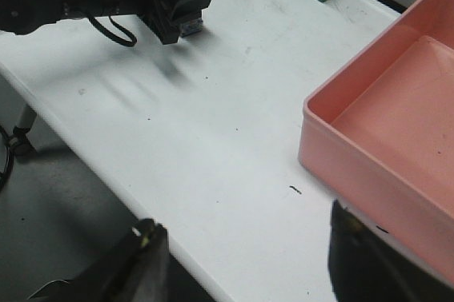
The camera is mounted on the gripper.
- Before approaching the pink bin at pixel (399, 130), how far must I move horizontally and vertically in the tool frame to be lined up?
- right 18.9 cm and down 9.0 cm
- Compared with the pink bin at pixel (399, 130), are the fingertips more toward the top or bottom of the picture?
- bottom
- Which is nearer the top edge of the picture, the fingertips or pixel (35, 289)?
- the fingertips
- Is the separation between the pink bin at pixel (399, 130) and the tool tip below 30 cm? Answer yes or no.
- no
